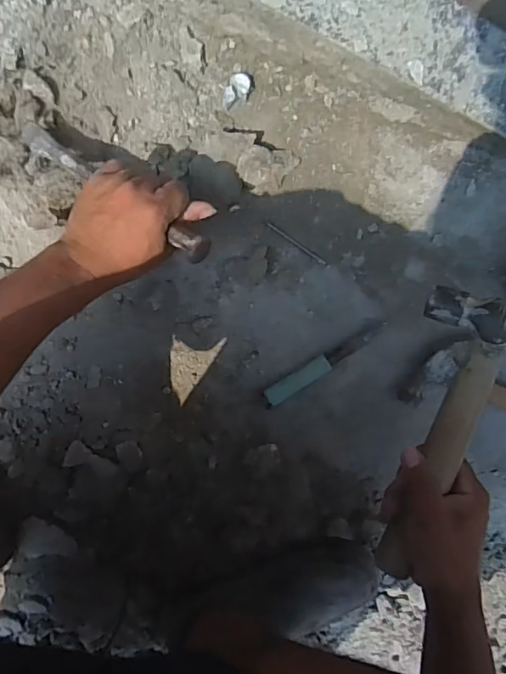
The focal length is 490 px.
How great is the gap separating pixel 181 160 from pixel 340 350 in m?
0.260

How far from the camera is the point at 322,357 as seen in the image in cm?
53.4

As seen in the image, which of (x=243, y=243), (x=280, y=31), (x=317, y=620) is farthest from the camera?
(x=317, y=620)

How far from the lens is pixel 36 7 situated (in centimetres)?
45.5

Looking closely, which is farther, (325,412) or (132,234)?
(325,412)

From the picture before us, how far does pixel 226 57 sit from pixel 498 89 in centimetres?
25.6

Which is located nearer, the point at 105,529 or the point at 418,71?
the point at 418,71

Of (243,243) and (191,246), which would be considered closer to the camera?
(191,246)

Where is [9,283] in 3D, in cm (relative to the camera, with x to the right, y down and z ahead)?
(-17.8, -4.0, 35.6)

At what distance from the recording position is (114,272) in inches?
15.62

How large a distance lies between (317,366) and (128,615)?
0.408 m

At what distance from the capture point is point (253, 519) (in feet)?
1.901

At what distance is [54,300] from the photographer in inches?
14.68

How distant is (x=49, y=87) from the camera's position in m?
0.486

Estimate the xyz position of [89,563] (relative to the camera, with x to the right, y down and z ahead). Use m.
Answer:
(-0.198, 0.274, 0.589)

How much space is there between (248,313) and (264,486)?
8.27 inches

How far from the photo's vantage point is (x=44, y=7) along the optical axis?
18.02 inches

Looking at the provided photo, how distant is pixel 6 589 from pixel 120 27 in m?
0.648

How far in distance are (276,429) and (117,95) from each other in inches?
15.59

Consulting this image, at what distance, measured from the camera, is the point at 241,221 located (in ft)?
1.676

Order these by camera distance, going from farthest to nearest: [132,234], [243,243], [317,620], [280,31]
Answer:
[317,620] > [243,243] > [280,31] > [132,234]

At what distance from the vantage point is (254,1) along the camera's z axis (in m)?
0.396

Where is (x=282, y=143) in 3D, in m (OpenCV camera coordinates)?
(0.030, -0.201, 0.505)
